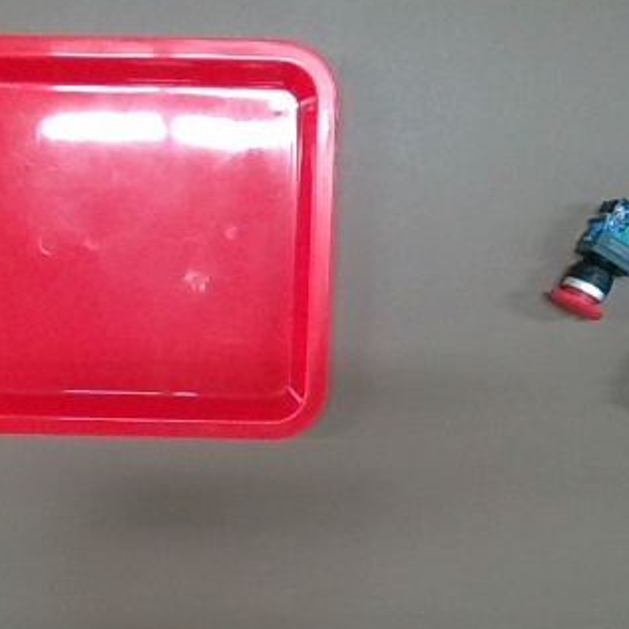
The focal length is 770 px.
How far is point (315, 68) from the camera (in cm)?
49.3
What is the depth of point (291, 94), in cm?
52.0
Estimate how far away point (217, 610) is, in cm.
59.9
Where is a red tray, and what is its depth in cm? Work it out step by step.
Pixel: (84, 221)
Endpoints: (75, 432), (83, 38)
Size in pixels = √((83 − 75)² + (432 − 38)²) = 394 px
Actual size ≈ 26.0 cm
Distance = focal length × actual size / size in pixels = 770 × 26.0 / 394 = 50.8 cm
